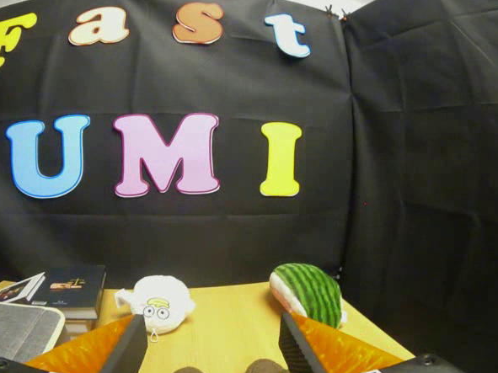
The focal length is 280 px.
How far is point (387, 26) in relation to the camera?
0.82 meters

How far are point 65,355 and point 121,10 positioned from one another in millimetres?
1156

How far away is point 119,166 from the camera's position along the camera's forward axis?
2.709 ft

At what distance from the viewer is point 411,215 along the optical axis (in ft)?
2.76

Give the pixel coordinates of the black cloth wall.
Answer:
(144, 228)

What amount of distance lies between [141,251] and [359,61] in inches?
48.14

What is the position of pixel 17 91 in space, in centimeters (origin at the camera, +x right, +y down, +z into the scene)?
(-80.5, -41.9, 66.9)

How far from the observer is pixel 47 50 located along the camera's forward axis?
0.69 meters

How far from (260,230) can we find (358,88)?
0.79m

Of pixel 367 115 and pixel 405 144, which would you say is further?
pixel 367 115

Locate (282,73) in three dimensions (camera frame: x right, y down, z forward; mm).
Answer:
(138, -497, 977)

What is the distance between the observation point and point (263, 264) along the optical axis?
1006 mm

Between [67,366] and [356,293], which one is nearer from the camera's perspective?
[67,366]

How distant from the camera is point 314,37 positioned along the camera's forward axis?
1011 mm

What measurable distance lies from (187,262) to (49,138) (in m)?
0.69

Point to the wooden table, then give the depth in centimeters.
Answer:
(224, 341), 50.4 centimeters

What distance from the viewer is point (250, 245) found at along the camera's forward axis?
985 mm

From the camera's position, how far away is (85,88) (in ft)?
2.50

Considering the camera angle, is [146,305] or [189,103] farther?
[189,103]
